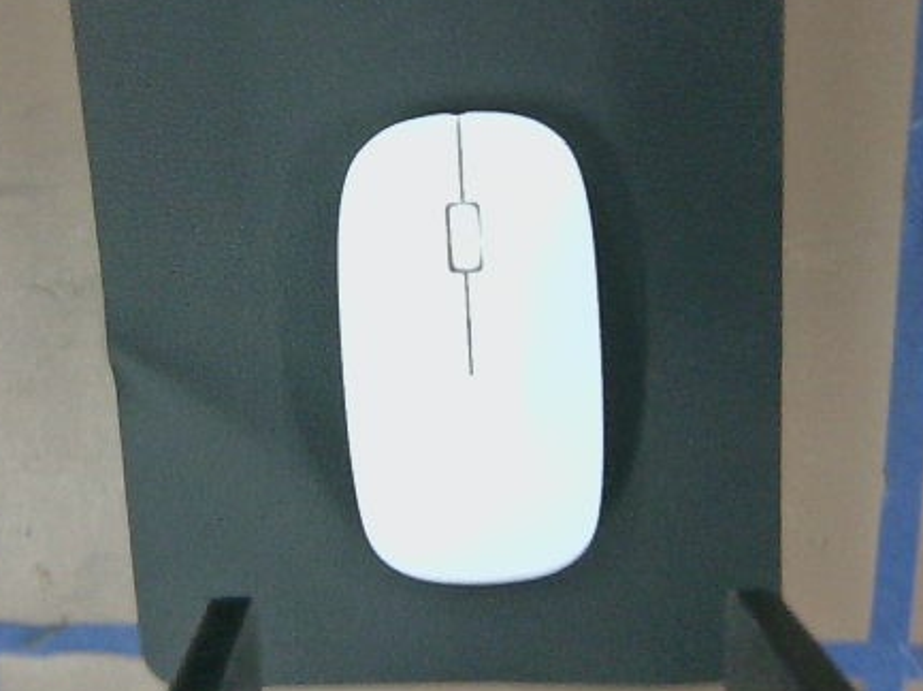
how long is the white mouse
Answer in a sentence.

Physically, the white mouse is about 11.0cm in length.

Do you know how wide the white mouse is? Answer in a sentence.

The breadth of the white mouse is about 5.8cm.

